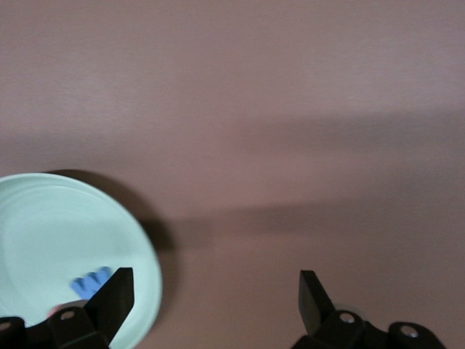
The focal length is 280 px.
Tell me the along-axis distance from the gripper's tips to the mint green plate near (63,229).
Still 10.8 cm.
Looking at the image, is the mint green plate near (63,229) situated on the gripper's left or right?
Easy: left.
